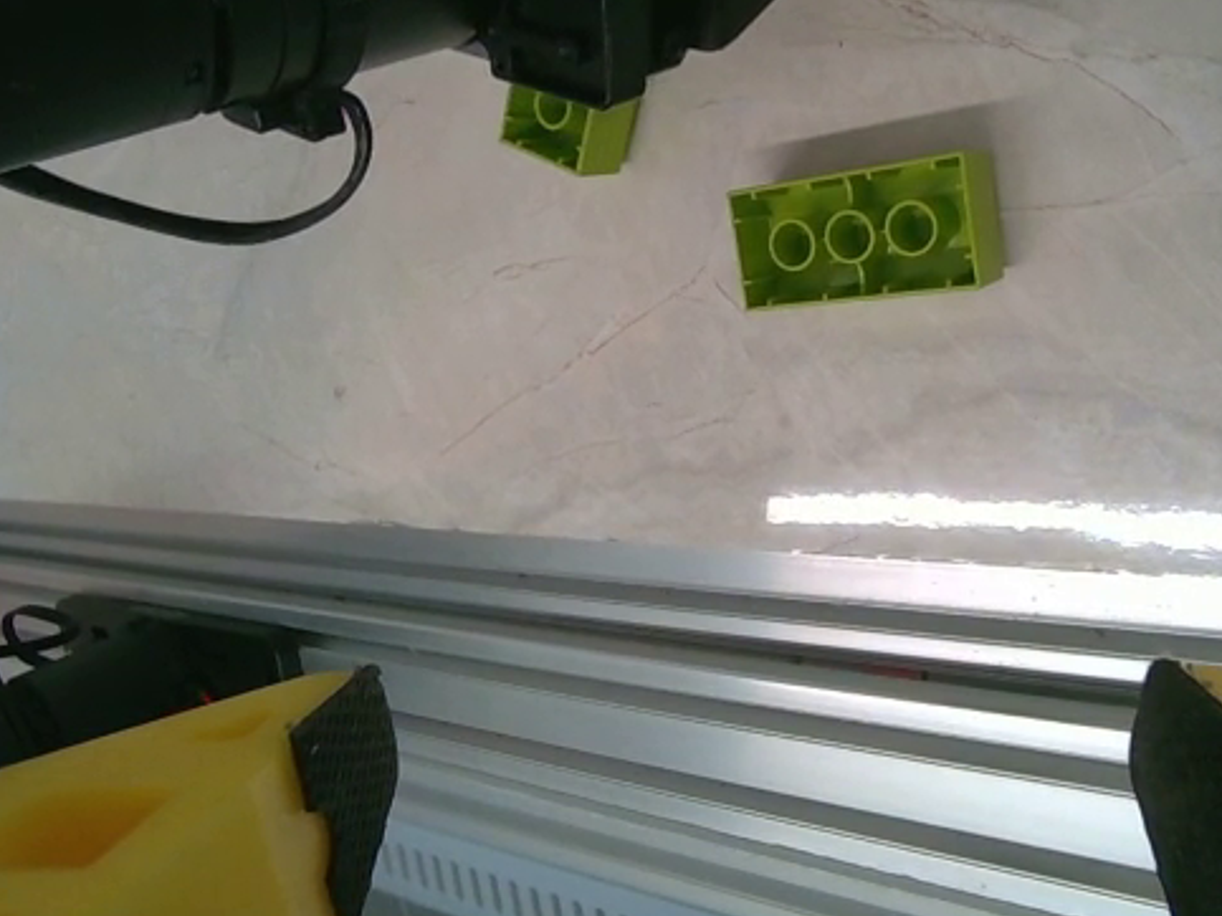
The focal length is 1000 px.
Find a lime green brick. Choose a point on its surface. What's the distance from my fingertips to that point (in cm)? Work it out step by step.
Where the fingertips would meet: pixel (760, 720), depth ≈ 9.3 cm
Lime green brick: pixel (894, 229), depth ≈ 23.6 cm
Forward = object depth - fingertip depth = 23.6 - 9.3 = 14.3 cm
Right of the fingertips ≈ 3.4 cm
Down from the fingertips ≈ -6.3 cm
Distance = √(forward² + right² + down²) = √(14.3² + 3.4² + (-6.3)²) = 16.0 cm
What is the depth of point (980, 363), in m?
0.253
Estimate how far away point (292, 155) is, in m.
0.375
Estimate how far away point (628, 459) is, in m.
0.319
